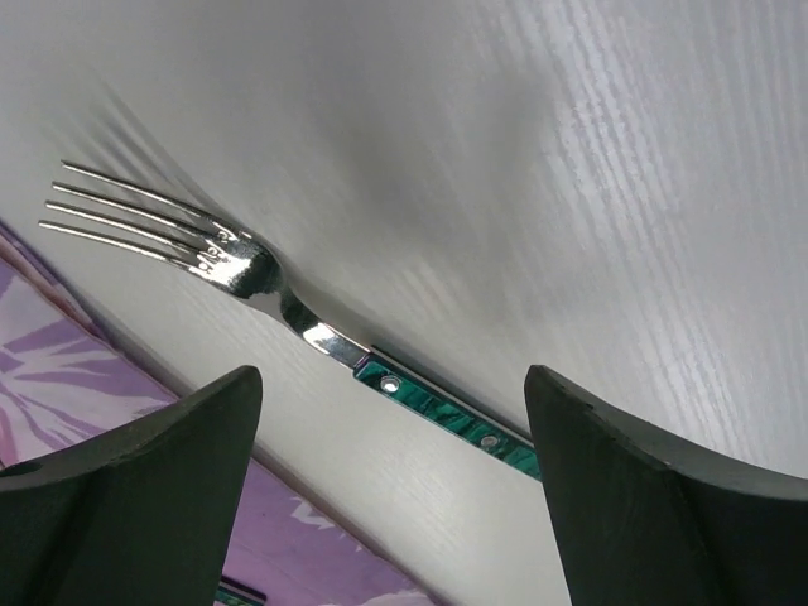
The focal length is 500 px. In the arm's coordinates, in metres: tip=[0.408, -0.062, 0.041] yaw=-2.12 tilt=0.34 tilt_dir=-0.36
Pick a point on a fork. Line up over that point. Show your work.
Fork: at (217, 251)
Where the gripper would land: (397, 329)
Error right in the image ≈ -0.056 m
Error up in the image ≈ 0.029 m
Image right, in the arm's axes = (cos(yaw), sin(yaw)) = (cos(-2.12), sin(-2.12)) = (-0.522, -0.853)
Image up, in the arm's axes = (-sin(yaw), cos(yaw)) = (0.853, -0.522)
Move = error right * image right + error up * image up = -0.056 * (-0.522, -0.853) + 0.029 * (0.853, -0.522) = (0.054, 0.033) m
Goal = tip + move = (0.408, -0.062) + (0.054, 0.033) = (0.462, -0.029) m
Length of the move = sqrt(0.054^2 + 0.033^2) = 0.063 m
Already lined up (within 0.02 m)? 0.063 >= 0.02, so no
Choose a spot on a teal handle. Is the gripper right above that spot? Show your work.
Teal handle: at (383, 375)
Where the gripper would land: (397, 329)
Error right in the image ≈ -0.004 m
Error up in the image ≈ -0.014 m
Image right, in the arm's axes = (cos(yaw), sin(yaw)) = (cos(-2.12), sin(-2.12)) = (-0.522, -0.853)
Image up, in the arm's axes = (-sin(yaw), cos(yaw)) = (0.853, -0.522)
Move = error right * image right + error up * image up = -0.004 * (-0.522, -0.853) + (-0.014) * (0.853, -0.522) = (-0.010, 0.011) m
Goal = tip + move = (0.408, -0.062) + (-0.010, 0.011) = (0.398, -0.051) m
Length of the move = sqrt((-0.010)^2 + 0.011^2) = 0.015 m
Lined up (within 0.02 m)? 0.015 < 0.02, so yes
